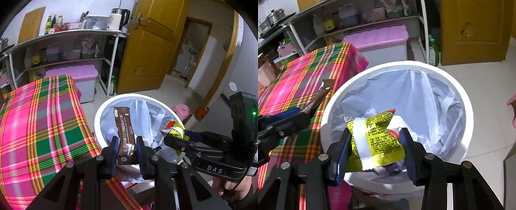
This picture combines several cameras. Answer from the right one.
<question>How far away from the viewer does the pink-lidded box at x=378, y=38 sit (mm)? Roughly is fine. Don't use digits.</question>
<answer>Eight hundred fifty-nine millimetres</answer>
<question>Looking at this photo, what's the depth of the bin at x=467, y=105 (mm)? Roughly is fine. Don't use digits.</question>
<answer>One hundred seventy-two millimetres</answer>
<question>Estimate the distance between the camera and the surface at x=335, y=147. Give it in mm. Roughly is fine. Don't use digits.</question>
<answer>Eighty-nine millimetres</answer>
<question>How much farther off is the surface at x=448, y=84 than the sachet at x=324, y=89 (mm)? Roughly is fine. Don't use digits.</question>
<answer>Fifty-nine millimetres</answer>
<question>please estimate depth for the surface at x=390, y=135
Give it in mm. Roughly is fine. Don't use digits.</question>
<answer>One hundred three millimetres</answer>
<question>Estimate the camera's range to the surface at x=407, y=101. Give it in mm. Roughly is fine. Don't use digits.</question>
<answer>Three hundred four millimetres</answer>
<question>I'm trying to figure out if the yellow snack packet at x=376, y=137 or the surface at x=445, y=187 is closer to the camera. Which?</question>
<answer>The surface at x=445, y=187</answer>
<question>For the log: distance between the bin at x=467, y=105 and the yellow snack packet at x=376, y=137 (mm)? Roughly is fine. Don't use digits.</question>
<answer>One hundred fifty millimetres</answer>
